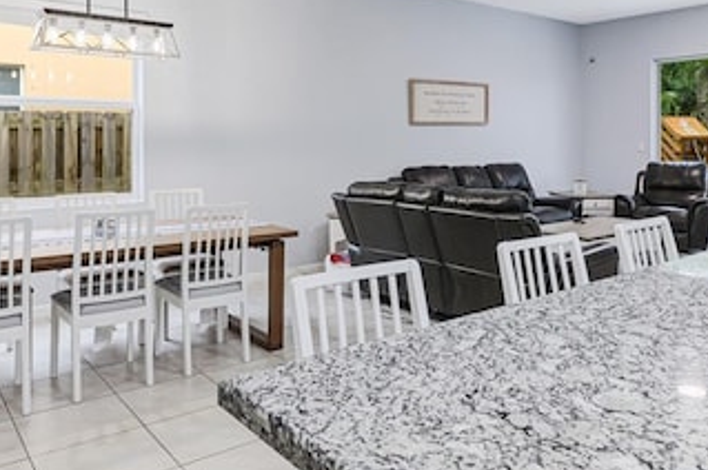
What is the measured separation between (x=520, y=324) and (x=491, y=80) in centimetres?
621

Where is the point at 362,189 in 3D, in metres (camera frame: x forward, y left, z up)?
(4.70, -0.08, 0.34)

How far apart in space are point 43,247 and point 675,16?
6.68 m

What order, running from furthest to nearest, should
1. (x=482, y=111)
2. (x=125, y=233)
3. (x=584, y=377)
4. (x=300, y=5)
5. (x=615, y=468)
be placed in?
(x=482, y=111) > (x=300, y=5) > (x=125, y=233) > (x=584, y=377) > (x=615, y=468)

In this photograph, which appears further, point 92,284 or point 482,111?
point 482,111

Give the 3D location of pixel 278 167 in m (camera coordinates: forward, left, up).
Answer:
(5.63, 0.61, 0.59)

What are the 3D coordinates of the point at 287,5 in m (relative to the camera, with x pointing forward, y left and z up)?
(5.51, 0.55, 1.96)

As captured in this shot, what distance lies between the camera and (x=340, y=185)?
6050mm

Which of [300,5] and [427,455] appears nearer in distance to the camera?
[427,455]

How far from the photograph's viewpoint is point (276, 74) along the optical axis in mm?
5542

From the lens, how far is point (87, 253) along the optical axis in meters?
3.38

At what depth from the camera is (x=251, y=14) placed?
5.34 meters

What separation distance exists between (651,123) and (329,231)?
4.13 metres

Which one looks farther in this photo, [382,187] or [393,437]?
[382,187]

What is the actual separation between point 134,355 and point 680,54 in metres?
6.34

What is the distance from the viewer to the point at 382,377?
106 centimetres

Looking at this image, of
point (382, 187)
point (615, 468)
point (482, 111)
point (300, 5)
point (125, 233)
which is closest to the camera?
point (615, 468)

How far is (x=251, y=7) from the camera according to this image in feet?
17.5

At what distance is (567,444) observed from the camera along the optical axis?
807mm

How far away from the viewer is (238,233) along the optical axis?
12.2 feet

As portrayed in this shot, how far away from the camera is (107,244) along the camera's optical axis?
3.36 meters

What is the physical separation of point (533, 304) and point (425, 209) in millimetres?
2708

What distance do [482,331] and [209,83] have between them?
14.3ft
